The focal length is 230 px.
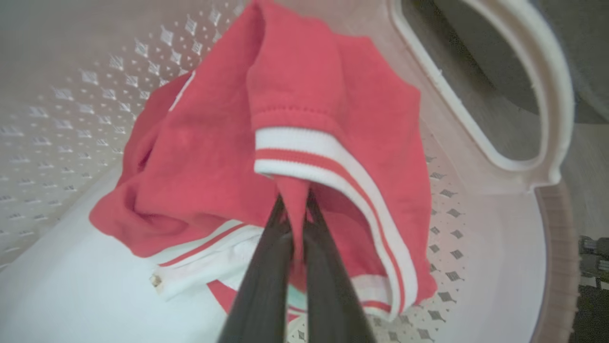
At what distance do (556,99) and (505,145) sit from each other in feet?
0.517

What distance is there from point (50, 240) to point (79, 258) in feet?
0.064

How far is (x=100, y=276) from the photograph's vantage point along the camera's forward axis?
0.146 metres

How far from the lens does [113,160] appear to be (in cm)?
14.4

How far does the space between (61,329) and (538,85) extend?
1.393ft

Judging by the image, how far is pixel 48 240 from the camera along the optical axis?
0.134 metres

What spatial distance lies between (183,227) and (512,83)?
32.2 centimetres

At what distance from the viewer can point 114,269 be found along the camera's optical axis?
150 mm

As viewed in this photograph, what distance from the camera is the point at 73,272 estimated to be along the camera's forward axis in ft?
0.462

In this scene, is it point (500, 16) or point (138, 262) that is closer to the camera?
point (138, 262)

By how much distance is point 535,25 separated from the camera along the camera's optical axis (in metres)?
0.175

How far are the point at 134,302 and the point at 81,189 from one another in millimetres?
82

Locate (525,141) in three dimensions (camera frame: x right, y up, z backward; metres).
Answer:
(0.355, 0.036, -0.352)

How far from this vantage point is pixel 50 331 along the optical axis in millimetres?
133

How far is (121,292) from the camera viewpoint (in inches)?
5.90

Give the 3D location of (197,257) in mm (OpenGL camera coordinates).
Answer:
(-64, -58, -142)

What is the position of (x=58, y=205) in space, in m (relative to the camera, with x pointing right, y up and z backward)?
(-0.144, -0.025, -0.130)

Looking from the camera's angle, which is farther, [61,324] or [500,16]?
[500,16]

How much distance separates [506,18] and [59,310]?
398 millimetres

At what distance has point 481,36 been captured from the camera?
0.717ft
